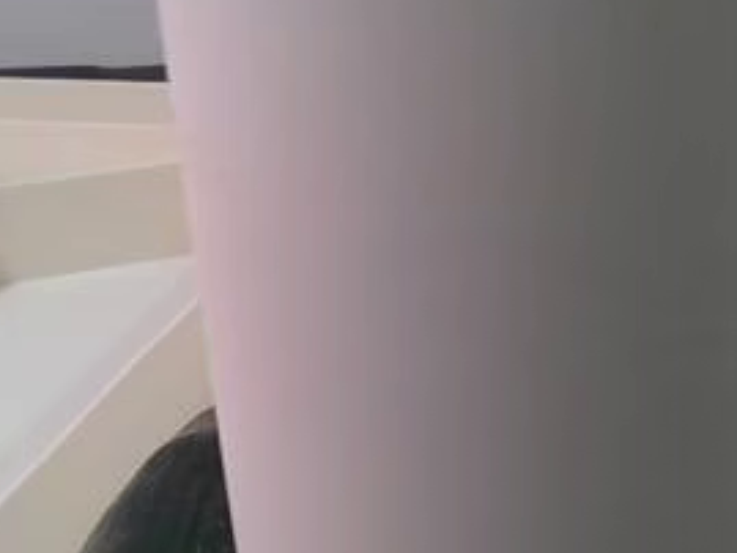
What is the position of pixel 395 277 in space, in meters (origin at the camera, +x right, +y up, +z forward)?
(0.001, 0.000, 0.051)

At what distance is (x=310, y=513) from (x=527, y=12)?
0.085 feet

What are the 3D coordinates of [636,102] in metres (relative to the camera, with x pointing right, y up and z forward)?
(0.012, 0.008, 0.050)

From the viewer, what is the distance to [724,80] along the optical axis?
5.0 cm

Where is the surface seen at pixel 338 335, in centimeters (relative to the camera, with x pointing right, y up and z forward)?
(-0.1, -0.3, 5.2)

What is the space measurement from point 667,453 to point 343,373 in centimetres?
1.6

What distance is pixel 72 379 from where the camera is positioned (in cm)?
29.2

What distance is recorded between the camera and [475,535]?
2.02 inches

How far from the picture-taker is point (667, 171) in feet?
0.167

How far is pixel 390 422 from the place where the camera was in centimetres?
5.2

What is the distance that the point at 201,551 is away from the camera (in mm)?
64

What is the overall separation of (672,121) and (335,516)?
0.024 meters

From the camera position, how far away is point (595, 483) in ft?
0.166

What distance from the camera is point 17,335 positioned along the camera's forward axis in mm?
321

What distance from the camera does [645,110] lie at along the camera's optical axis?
50mm
